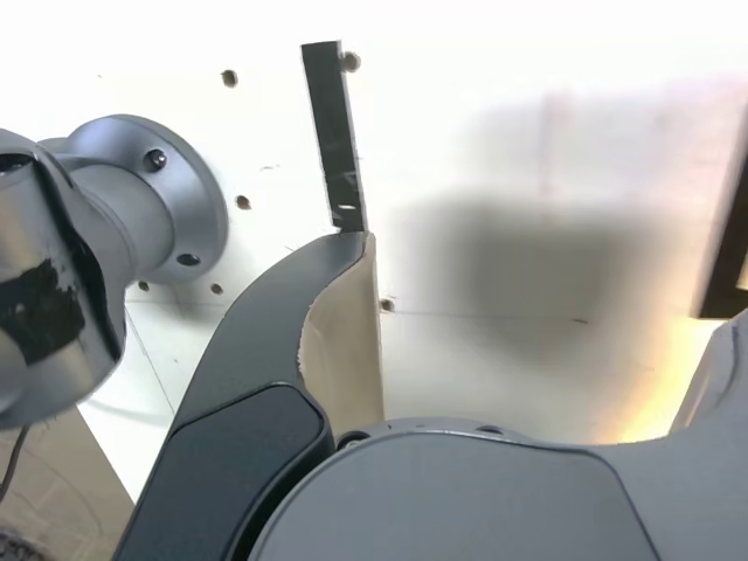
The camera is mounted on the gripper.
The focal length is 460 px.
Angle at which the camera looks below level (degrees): 56
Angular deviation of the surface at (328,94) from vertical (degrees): 89
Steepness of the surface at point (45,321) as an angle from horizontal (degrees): 80
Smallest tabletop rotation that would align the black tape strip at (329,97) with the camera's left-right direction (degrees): 82
